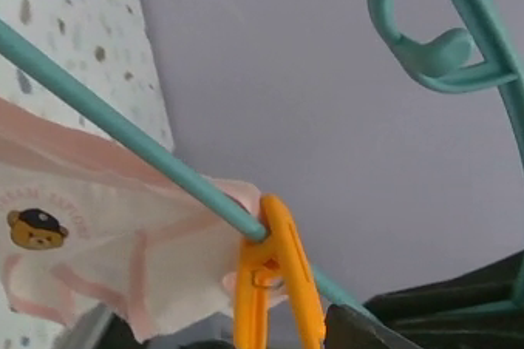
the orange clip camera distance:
200 millimeters
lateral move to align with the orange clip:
38 millimeters right
